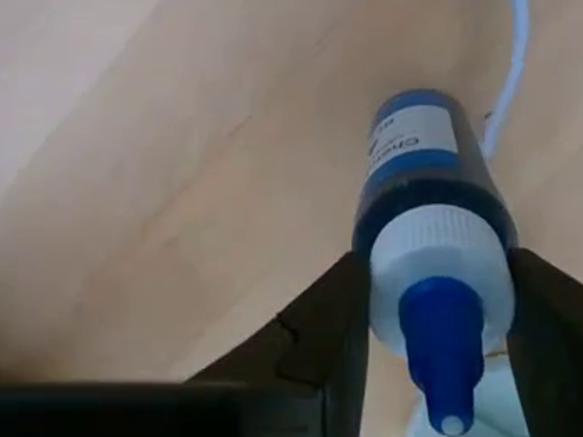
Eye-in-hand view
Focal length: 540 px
Q1. Can I get the width of the blue cap (cm)? Answer in JSON.
A1. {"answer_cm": 1.1}

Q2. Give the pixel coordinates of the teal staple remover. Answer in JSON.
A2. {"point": null}

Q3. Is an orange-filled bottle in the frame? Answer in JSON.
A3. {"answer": false}

